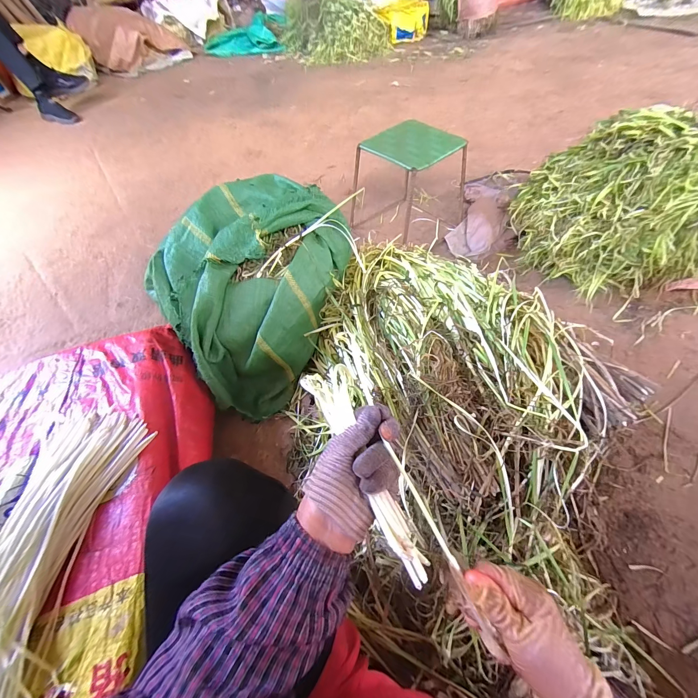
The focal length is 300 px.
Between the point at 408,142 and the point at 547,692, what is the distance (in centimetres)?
113.1

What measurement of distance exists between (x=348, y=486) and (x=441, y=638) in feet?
1.032

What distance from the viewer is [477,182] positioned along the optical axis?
4.494 feet

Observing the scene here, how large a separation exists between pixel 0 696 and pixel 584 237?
133.6 cm

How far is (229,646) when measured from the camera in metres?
0.229

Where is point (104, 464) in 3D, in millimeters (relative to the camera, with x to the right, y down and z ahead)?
(-394, 186, 486)

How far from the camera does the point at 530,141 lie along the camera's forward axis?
5.246ft

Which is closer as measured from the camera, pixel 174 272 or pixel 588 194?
pixel 174 272

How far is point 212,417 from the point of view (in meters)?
0.680

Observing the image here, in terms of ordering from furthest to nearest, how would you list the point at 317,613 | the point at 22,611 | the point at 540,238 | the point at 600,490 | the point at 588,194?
the point at 540,238 > the point at 588,194 > the point at 600,490 > the point at 22,611 > the point at 317,613

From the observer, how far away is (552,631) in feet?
0.755

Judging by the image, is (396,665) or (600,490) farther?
(600,490)

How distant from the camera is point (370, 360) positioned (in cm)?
60.0

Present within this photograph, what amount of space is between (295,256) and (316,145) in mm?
1466

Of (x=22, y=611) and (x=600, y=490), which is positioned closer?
(x=22, y=611)

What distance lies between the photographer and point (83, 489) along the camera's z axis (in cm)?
46.3

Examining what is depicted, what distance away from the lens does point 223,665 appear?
0.224 m

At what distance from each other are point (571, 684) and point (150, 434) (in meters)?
0.599

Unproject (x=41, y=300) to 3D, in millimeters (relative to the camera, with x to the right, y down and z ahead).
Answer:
(-1029, -162, 1009)

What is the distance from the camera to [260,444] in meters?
0.722

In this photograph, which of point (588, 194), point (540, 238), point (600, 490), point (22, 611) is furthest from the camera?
point (540, 238)

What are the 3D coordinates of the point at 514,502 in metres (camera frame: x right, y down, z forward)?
(0.250, 0.233, 0.456)

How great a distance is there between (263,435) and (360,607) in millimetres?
396
